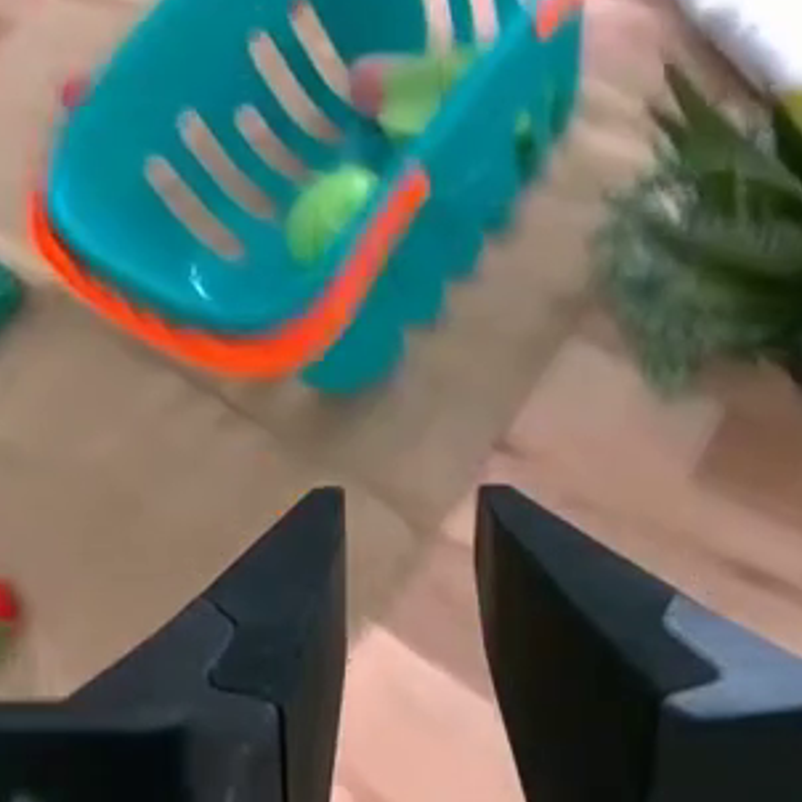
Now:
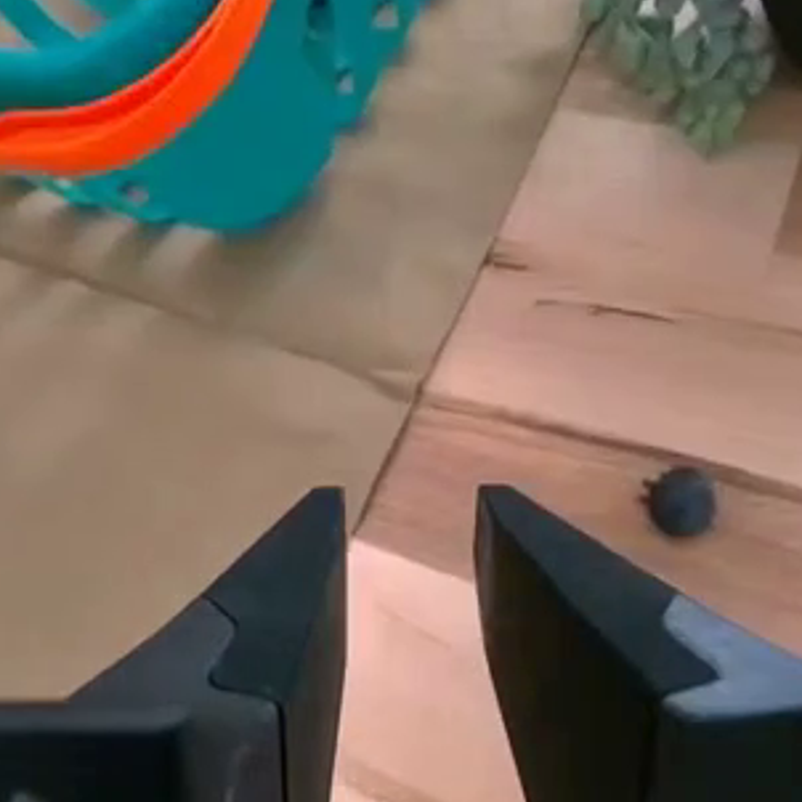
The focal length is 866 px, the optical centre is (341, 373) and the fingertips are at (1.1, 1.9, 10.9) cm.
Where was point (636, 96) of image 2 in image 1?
[623, 339]
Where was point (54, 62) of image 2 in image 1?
[225, 311]
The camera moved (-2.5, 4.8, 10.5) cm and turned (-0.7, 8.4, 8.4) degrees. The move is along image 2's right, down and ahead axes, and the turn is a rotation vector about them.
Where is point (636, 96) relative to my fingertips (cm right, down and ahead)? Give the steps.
Match in image 1: (623, 339)
Lens distortion: small
Corrected for the turn = (623, 339) rotated by (0.7, -8.4, -8.4) degrees = (480, 299)
Parallax in y = 299 − 96 = 203 px
Pixels from centre = 299 − 373 = -74 px
Depth = (focal length × move down − pixels from centre × move ahead) / parallax = (866 × 4.8 − (-74) × 10.5) / 203 = (4156.8 − (-777)) / 203 = 4933.8 / 203 = 24.3 cm
Right of the camera = (x − centre x) × depth / focal length = (636 − 341) × 24.3 / 866 = 8.3 cm
Down from the camera = (y − centre y) × depth / focal length = (96 − 373) × 24.3 / 866 = -7.8 cm
From the fingertips = (right, down, depth) − fingertips = (8.3, -7.8, 24.3) − (1.1, 1.9, 10.9) = (7.2, -9.7, 13.4) cm
Is that point where the fingertips would close? no
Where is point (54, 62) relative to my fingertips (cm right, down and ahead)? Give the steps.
Match in image 1: (225, 311)
Lens distortion: small
Corrected for the turn = (225, 311) rotated by (0.7, -8.4, -8.4) degrees = (84, 326)
Parallax in y = 326 − 62 = 264 px
Pixels from centre = 326 − 373 = -47 px
Depth = (focal length × move down − pixels from centre × move ahead) / parallax = (866 × 4.8 − (-47) × 10.5) / 264 = (4156.8 − (-493.5)) / 264 = 4650.3 / 264 = 17.6 cm
Right of the camera = (x − centre x) × depth / focal length = (54 − 341) × 17.6 / 866 = -5.8 cm
Down from the camera = (y − centre y) × depth / focal length = (62 − 373) × 17.6 / 866 = -6.3 cm
From the fingertips = (right, down, depth) − fingertips = (-5.8, -6.3, 17.6) − (1.1, 1.9, 10.9) = (-6.9, -8.2, 6.7) cm
Is that point where the fingertips would close? no
